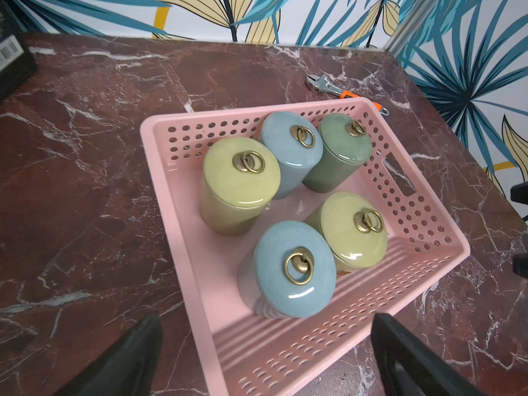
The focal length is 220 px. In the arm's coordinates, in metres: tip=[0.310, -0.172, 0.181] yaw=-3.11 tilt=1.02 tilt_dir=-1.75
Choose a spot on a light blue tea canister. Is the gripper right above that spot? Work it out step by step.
Light blue tea canister: at (287, 277)
Going straight down, the gripper lands at: (215, 329)
Error right in the picture ~ 0.042 m
Error up in the picture ~ 0.033 m
Picture right, in the arm's axes = (cos(yaw), sin(yaw)) = (cos(-3.11), sin(-3.11)) = (-1.000, -0.032)
Picture up, in the arm's axes = (-sin(yaw), cos(yaw)) = (0.032, -1.000)
Move = error right * picture right + error up * picture up = 0.042 * (-1.000, -0.032) + 0.033 * (0.032, -1.000) = (-0.041, -0.034) m
New position = tip + move = (0.310, -0.172) + (-0.041, -0.034) = (0.269, -0.206) m
Distance to move = sqrt((-0.041)**2 + (-0.034)**2) = 0.053 m
Lined up (within 0.02 m)? 0.053 >= 0.02, so no
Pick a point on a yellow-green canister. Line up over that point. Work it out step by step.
Yellow-green canister: at (241, 170)
Going straight down, the gripper lands at: (215, 329)
Error right in the picture ~ -0.002 m
Error up in the picture ~ 0.122 m
Picture right, in the arm's axes = (cos(yaw), sin(yaw)) = (cos(-3.11), sin(-3.11)) = (-1.000, -0.032)
Picture up, in the arm's axes = (-sin(yaw), cos(yaw)) = (0.032, -1.000)
Move = error right * picture right + error up * picture up = -0.002 * (-1.000, -0.032) + 0.122 * (0.032, -1.000) = (0.006, -0.122) m
New position = tip + move = (0.310, -0.172) + (0.006, -0.122) = (0.316, -0.294) m
Distance to move = sqrt(0.006**2 + (-0.122)**2) = 0.122 m
Lined up to begin with (within 0.02 m)? 0.122 >= 0.02, so no
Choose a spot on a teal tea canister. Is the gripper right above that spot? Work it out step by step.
Teal tea canister: at (344, 137)
Going straight down, the gripper lands at: (215, 329)
Error right in the picture ~ 0.129 m
Error up in the picture ~ 0.201 m
Picture right, in the arm's axes = (cos(yaw), sin(yaw)) = (cos(-3.11), sin(-3.11)) = (-1.000, -0.032)
Picture up, in the arm's axes = (-sin(yaw), cos(yaw)) = (0.032, -1.000)
Move = error right * picture right + error up * picture up = 0.129 * (-1.000, -0.032) + 0.201 * (0.032, -1.000) = (-0.123, -0.205) m
New position = tip + move = (0.310, -0.172) + (-0.123, -0.205) = (0.187, -0.377) m
Distance to move = sqrt((-0.123)**2 + (-0.205)**2) = 0.239 m
Lined up (within 0.02 m)? 0.239 >= 0.02, so no
